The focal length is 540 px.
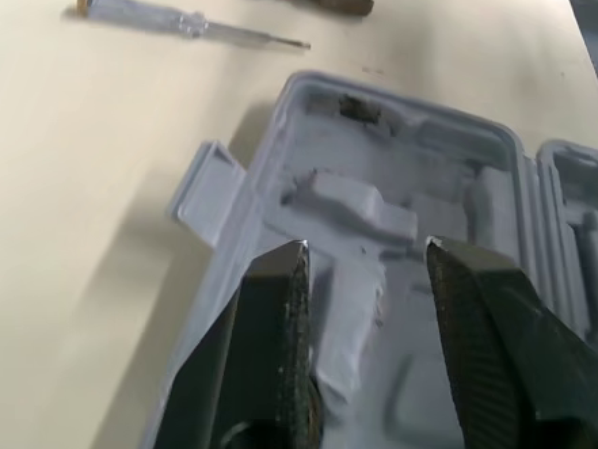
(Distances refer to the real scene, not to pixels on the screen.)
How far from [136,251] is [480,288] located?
158 mm

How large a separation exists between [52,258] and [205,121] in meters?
0.097

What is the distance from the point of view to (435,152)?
0.260m

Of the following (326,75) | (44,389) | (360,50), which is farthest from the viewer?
(360,50)

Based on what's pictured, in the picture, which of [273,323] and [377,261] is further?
[377,261]

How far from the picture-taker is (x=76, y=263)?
0.199 m

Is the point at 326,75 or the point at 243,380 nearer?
the point at 243,380

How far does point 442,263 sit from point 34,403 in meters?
0.138

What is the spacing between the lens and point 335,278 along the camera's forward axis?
202 millimetres

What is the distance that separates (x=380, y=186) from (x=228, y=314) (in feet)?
0.572

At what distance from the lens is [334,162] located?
24.5 centimetres

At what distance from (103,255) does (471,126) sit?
0.181 m

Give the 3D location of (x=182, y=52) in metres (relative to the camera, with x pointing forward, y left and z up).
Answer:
(0.289, 0.063, 0.094)

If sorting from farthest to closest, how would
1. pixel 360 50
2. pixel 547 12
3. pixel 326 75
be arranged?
1. pixel 547 12
2. pixel 360 50
3. pixel 326 75

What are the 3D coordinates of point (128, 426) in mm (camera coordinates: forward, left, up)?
(167, 52, -61)

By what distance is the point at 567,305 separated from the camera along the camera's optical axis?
20.4 centimetres

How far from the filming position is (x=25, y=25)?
0.282 meters

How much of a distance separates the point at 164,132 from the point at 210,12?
0.110 meters

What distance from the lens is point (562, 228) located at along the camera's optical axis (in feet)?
0.749

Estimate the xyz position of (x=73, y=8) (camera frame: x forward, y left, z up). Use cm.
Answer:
(29.8, 12.6, 12.1)

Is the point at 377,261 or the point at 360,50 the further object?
the point at 360,50

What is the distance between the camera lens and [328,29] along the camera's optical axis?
330 mm

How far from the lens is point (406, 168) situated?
250 mm
